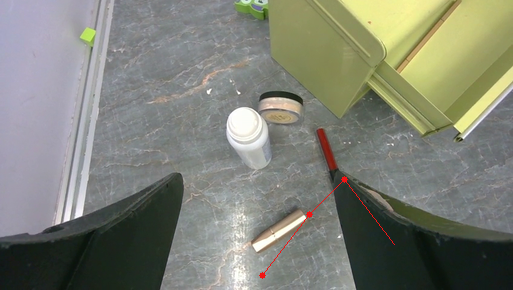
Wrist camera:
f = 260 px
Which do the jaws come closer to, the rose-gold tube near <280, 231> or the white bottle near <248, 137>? white bottle
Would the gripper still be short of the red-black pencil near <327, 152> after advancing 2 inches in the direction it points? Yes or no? Yes
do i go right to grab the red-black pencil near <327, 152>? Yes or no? Yes
